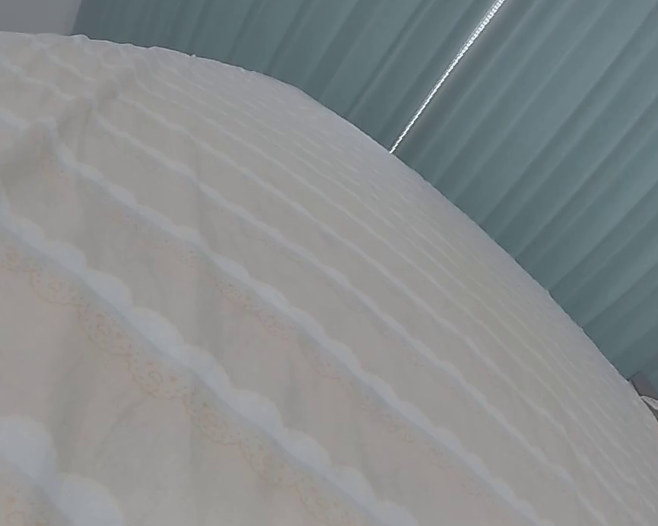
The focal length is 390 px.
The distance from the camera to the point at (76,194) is 202 millimetres.
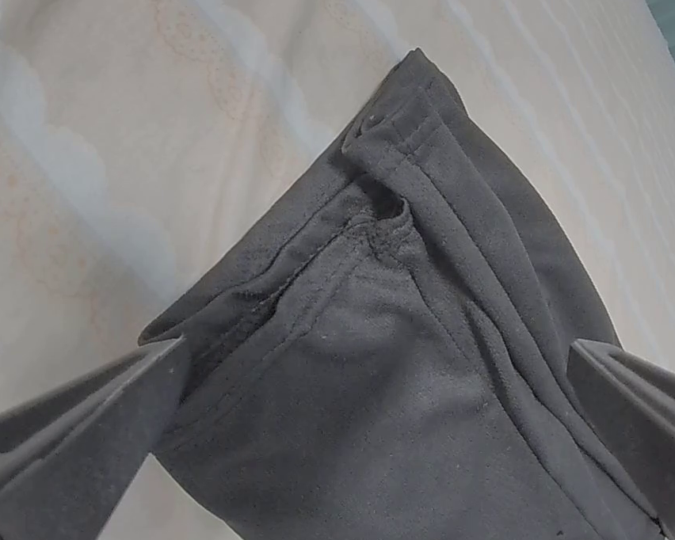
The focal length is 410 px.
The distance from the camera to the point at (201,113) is 126 millimetres.
